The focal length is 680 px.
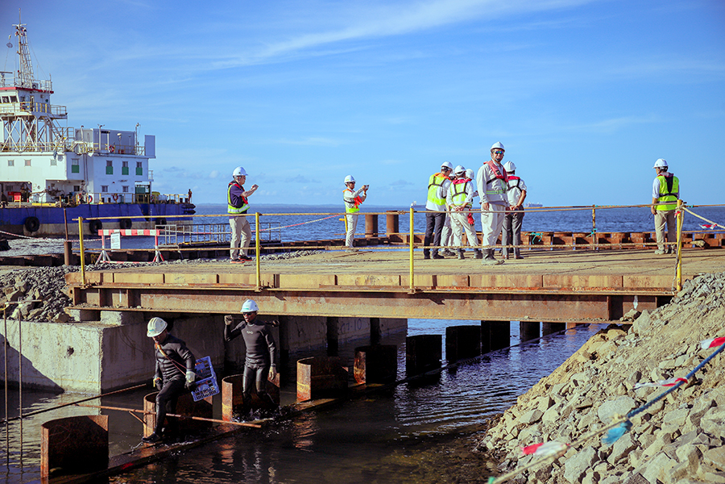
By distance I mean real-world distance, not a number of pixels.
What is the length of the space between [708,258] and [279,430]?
8.04m

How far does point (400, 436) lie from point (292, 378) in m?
4.97

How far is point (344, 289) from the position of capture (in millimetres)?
10289

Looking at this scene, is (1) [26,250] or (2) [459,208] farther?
(1) [26,250]

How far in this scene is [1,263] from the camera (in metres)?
20.2

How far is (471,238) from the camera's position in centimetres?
1283

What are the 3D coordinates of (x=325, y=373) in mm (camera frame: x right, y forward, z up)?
(-663, 11984, -2333)

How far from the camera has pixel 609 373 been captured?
7.89 meters

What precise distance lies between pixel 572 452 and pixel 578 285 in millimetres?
2807

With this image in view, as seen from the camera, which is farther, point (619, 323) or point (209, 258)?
point (209, 258)

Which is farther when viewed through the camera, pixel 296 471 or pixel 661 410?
pixel 296 471

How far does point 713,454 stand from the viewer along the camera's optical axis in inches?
203

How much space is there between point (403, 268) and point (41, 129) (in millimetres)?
58088

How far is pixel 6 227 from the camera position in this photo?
50.7 metres

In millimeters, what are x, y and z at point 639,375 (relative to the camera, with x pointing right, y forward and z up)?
(2960, 7238, -1426)

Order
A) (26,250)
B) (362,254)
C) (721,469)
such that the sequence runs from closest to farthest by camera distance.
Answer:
(721,469)
(362,254)
(26,250)

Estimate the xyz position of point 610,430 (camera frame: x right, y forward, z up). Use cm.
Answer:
(236, 646, -179)

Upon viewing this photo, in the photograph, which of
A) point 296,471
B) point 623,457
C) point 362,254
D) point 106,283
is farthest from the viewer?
point 362,254

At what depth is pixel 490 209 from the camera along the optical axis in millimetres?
11984

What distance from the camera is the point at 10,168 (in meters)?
58.5

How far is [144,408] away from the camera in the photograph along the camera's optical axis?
947 centimetres

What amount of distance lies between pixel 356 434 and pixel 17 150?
194 ft

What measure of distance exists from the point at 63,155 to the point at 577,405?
5826 centimetres
